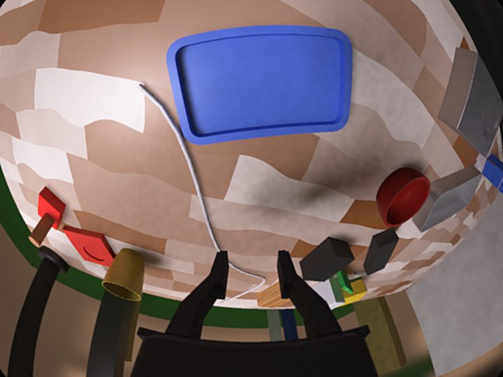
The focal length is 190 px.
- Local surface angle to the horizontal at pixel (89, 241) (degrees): 0 deg
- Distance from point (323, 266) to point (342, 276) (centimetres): 9.8cm
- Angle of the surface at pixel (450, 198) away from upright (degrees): 90 deg
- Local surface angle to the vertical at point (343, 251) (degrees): 0 deg
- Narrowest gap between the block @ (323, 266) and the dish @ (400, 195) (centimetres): 6.5cm
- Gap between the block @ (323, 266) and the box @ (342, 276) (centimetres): 4.1cm
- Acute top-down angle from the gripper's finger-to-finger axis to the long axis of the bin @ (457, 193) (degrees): 13 deg
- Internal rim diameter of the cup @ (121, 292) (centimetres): 5.6cm
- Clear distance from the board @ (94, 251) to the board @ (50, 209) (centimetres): 0.7cm
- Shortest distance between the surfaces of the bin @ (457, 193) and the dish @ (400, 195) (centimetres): 3.4cm
